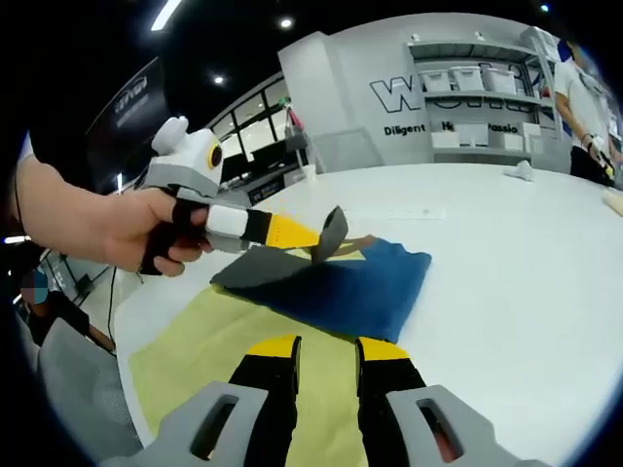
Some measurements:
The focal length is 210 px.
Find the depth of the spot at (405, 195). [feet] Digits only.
1.7
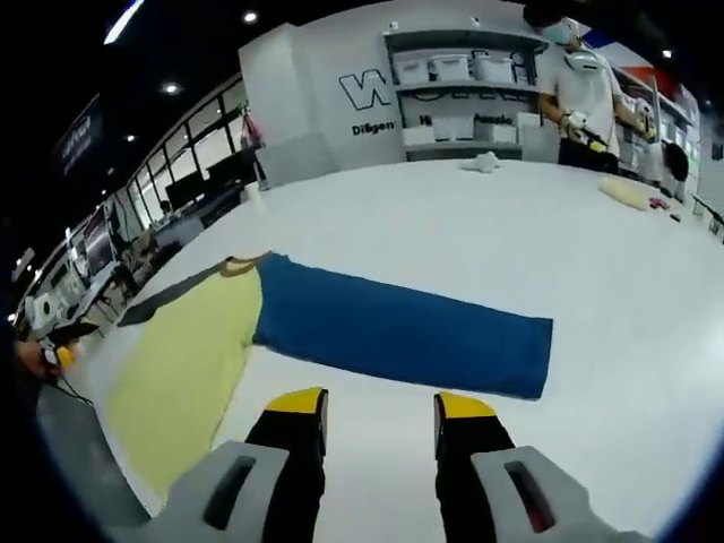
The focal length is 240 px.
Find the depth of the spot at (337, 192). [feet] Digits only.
2.3
